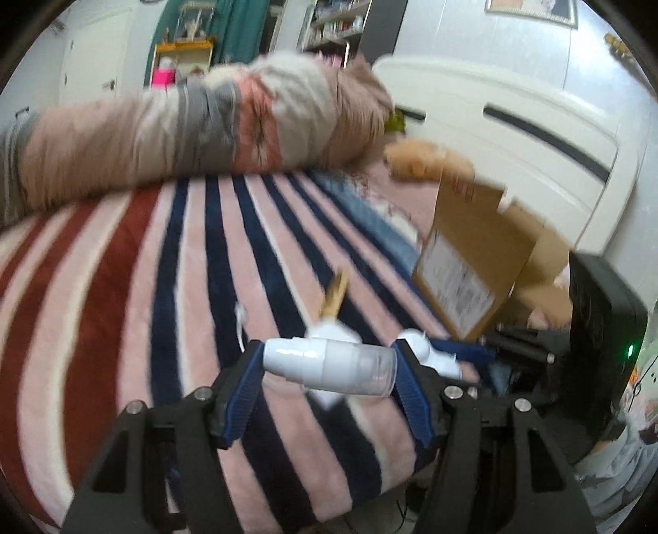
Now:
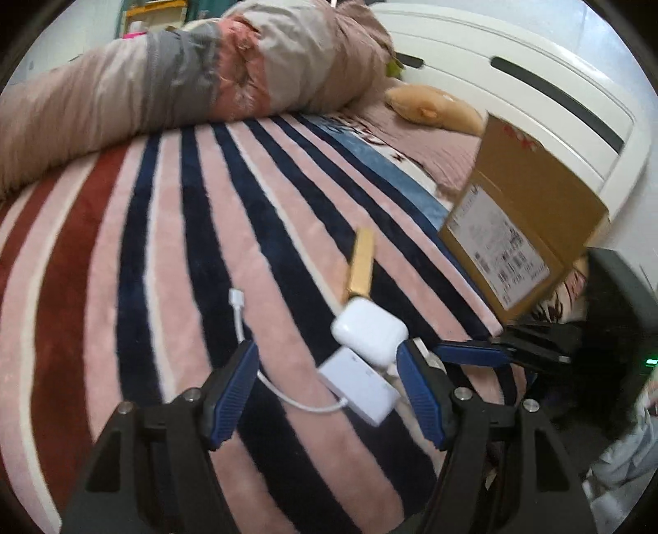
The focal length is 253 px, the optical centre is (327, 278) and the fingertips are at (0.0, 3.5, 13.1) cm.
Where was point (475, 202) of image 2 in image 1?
[436, 245]
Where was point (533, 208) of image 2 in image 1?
[477, 247]
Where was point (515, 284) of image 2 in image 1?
[468, 315]
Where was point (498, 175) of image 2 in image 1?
[451, 222]
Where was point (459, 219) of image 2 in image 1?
[425, 261]
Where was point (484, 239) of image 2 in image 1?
[443, 277]
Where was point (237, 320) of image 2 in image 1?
[238, 329]
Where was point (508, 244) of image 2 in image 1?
[460, 280]
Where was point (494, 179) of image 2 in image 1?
[449, 226]
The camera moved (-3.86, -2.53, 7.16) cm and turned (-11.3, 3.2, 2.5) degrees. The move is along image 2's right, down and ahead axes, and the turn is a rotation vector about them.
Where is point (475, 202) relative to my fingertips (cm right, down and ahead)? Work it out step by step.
Same point in image 1: (436, 245)
Lens distortion: too large to triangulate
Depth ≈ 23.5 cm
Right of the camera ≈ 16.3 cm
Down from the camera ≈ -8.4 cm
Offset = (right, down, depth) − fingertips = (16.3, -8.4, 23.5) − (0.0, 3.5, 13.1) = (16.3, -11.9, 10.4) cm
If I closed now, would that point be between the fingertips? no
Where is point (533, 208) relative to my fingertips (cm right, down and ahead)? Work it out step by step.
Same point in image 1: (477, 247)
Lens distortion: too large to triangulate
Depth ≈ 16.7 cm
Right of the camera ≈ 18.7 cm
Down from the camera ≈ -6.4 cm
Offset = (right, down, depth) − fingertips = (18.7, -6.4, 16.7) − (0.0, 3.5, 13.1) = (18.7, -9.9, 3.6) cm
If I closed now, would that point be between the fingertips? no
